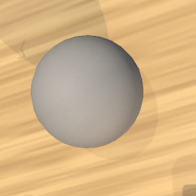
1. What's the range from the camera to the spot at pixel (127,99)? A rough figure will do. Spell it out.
Thirteen centimetres
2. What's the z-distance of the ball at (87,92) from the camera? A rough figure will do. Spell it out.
Thirteen centimetres
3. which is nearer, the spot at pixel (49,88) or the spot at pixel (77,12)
The spot at pixel (49,88)
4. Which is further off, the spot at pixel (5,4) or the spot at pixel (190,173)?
The spot at pixel (190,173)
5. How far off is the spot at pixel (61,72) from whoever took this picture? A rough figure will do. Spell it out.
Thirteen centimetres
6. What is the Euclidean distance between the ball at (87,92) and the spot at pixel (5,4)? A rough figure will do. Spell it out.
Five centimetres
